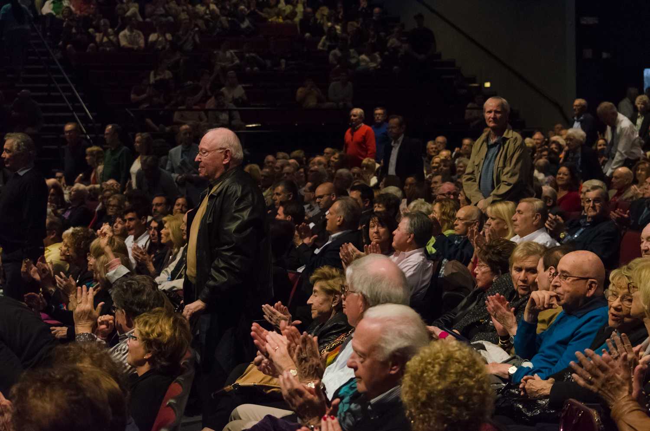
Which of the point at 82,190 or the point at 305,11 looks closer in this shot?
the point at 82,190

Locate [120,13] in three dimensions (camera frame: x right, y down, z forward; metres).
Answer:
(-3.73, -3.69, 16.14)

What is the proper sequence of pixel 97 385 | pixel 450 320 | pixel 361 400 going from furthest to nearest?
pixel 450 320, pixel 361 400, pixel 97 385

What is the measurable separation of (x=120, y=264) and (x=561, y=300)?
2.87m

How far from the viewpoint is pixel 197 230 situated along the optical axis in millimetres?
4340

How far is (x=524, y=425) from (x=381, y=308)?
1024mm

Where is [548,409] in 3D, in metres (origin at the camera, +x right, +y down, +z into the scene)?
(0.86, 0.74, 3.39)

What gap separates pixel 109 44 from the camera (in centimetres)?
1521

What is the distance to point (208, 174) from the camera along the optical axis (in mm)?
4434

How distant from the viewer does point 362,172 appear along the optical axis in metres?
9.55

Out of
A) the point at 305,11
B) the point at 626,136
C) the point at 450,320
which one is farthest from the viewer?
the point at 305,11

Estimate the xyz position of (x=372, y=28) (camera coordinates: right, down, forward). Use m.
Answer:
(0.94, -3.72, 17.59)

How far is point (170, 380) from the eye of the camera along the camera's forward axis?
3.31 m

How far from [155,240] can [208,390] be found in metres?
3.54

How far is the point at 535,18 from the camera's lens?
15766mm

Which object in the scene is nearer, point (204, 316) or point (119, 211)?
point (204, 316)

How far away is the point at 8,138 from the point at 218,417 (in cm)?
335

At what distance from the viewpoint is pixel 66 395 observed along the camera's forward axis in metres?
2.26

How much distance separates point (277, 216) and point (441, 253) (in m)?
2.00

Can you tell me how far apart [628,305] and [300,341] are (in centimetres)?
131

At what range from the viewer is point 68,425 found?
7.31 feet

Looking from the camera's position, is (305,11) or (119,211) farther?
(305,11)

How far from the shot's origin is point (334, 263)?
601 cm
